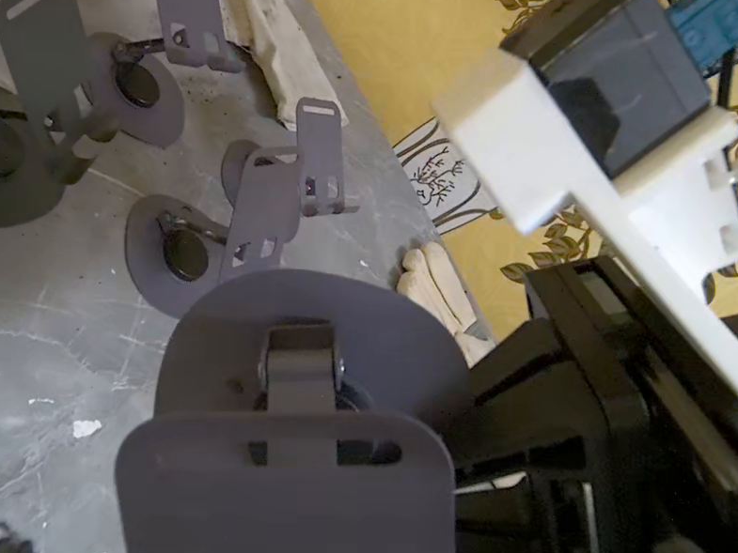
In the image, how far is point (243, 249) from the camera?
0.364 metres

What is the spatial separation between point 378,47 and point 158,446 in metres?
0.708

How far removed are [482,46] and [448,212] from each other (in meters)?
0.190

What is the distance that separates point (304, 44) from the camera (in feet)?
2.019

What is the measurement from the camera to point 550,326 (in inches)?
7.13

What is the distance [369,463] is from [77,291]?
0.270 m

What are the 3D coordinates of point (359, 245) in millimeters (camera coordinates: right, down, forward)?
(-10, -30, 584)

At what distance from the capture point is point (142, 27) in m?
0.456

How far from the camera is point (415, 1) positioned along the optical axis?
0.722 metres

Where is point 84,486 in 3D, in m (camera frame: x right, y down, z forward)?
(-0.136, 0.092, 0.300)

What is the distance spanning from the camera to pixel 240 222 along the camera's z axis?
1.144 ft

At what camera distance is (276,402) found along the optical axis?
133 millimetres

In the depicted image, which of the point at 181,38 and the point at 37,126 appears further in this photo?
the point at 181,38

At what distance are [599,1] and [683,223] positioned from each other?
4.7 centimetres

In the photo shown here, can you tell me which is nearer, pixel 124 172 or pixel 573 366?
pixel 573 366

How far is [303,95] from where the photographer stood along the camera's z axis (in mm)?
577

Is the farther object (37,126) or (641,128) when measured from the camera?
(37,126)
